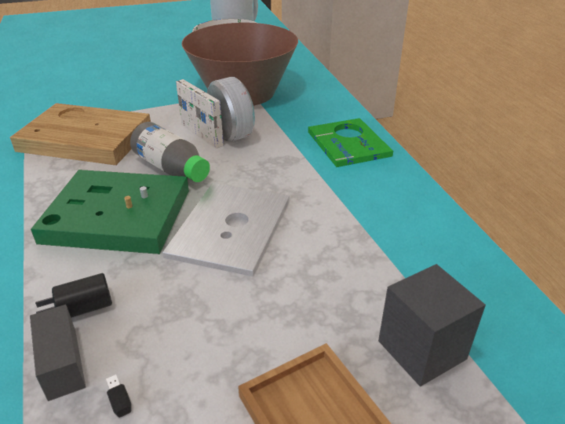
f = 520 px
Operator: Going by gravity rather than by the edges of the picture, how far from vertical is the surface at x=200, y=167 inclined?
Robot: 0 deg
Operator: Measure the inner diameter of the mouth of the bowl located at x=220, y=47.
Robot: 18 centimeters
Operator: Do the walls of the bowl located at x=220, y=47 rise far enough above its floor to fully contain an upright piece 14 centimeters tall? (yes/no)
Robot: no
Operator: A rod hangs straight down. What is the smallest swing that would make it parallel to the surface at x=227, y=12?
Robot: 1 deg
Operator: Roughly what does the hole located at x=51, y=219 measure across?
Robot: 2 centimeters
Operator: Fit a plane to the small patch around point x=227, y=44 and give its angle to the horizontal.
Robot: 66 deg
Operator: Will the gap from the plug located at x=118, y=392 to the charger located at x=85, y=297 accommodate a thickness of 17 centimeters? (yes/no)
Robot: no
